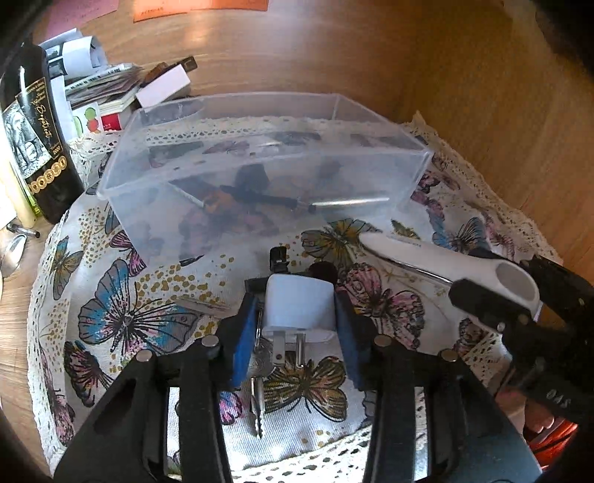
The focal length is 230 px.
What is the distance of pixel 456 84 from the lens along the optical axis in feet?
0.869

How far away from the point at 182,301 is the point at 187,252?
0.035 m

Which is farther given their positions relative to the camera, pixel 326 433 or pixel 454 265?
pixel 454 265

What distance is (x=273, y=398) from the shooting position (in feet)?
0.334

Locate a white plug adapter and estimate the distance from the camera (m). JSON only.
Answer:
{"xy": [299, 304], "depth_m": 0.106}

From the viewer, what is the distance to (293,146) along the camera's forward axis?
28.5cm

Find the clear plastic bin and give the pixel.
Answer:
[260,174]

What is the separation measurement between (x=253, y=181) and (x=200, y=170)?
3.3 centimetres

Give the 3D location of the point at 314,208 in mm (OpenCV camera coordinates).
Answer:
(14, -25, 177)

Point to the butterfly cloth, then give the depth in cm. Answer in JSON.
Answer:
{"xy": [129, 320], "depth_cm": 11.3}

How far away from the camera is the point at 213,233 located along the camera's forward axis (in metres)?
0.146

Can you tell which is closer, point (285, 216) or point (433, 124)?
point (285, 216)

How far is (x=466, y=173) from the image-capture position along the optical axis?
31.3cm

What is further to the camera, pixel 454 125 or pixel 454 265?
pixel 454 125

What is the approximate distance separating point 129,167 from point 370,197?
0.209m

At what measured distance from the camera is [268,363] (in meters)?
0.116

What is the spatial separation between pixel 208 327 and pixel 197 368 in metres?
0.067

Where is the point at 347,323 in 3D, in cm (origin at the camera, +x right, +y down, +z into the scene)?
(2.2, 3.5, 9.2)

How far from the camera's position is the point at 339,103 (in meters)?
0.264

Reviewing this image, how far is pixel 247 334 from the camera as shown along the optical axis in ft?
0.289
